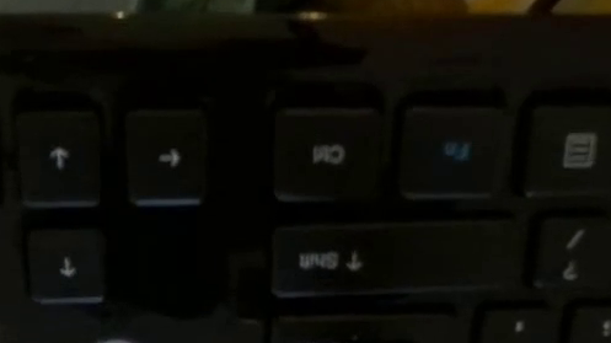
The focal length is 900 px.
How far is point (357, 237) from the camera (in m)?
0.174
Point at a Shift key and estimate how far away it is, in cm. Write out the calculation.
Location: (394, 257)
Endpoints: (275, 261), (521, 255)
Span in the image = √((521 − 275)² + (261 − 255)²) = 246 px
True span ≈ 4.9 cm
Depth = focal length × true span / span in the image = 900 × 4.9 / 246 = 17.9 cm
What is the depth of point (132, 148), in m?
0.164
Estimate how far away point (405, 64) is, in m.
0.164
